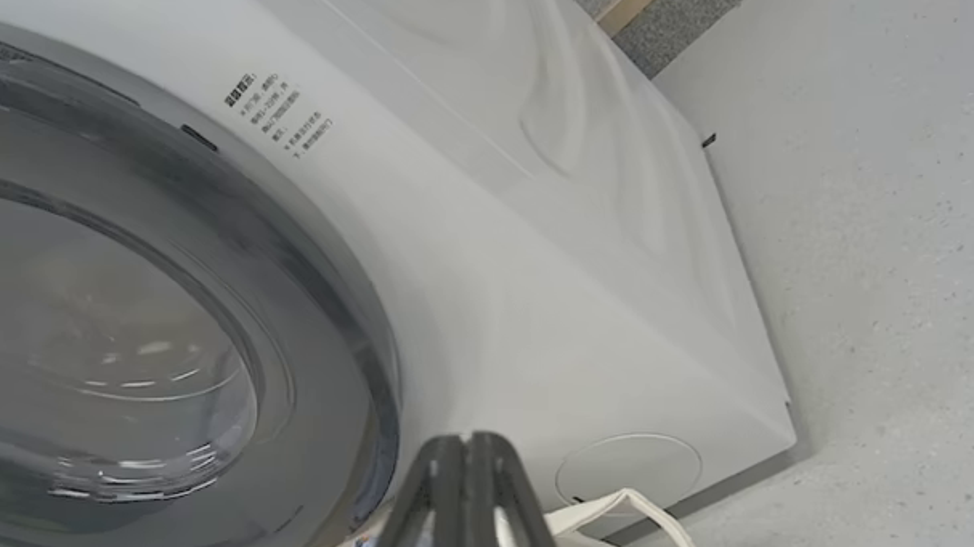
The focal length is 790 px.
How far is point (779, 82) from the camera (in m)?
0.853
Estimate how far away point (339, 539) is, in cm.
61.4
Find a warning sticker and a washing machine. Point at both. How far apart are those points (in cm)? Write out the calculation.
Warning sticker: pixel (268, 101), depth ≈ 39.2 cm
Washing machine: pixel (119, 182), depth ≈ 38.2 cm
Offset across the image ≈ 8.2 cm
Depth offset = 39.2 − 38.2 = 1.0 cm
Total distance = √(offset across the image² + depth offset²) = √(8.2² + 1.0²) = 8.3 cm
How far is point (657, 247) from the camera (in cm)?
56.5
